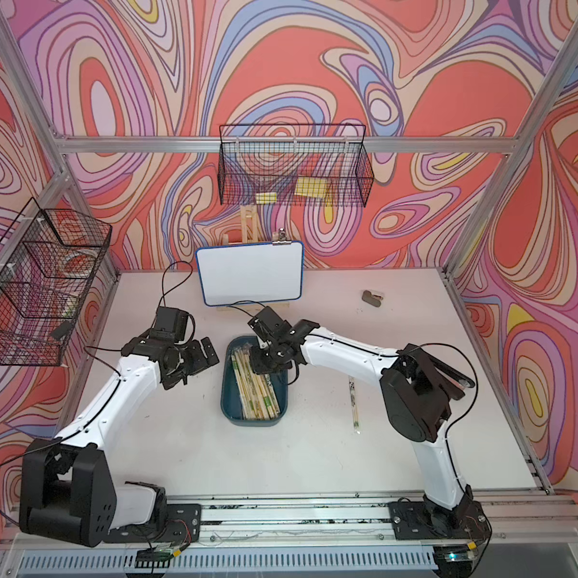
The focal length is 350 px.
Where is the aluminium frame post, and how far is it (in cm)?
(486, 207), 104.9 cm
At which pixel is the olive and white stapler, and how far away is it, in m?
(367, 296), 1.128 m
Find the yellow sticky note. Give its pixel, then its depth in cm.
(308, 187), 91.2 cm
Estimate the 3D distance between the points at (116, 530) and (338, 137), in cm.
105.6
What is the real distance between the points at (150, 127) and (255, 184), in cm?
30.9
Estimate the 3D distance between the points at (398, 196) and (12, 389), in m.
1.130
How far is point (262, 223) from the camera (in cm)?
112.9
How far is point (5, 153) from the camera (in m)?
0.763
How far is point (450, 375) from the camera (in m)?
0.943
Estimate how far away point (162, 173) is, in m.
0.995
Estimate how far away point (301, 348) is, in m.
0.665
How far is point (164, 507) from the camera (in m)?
0.683
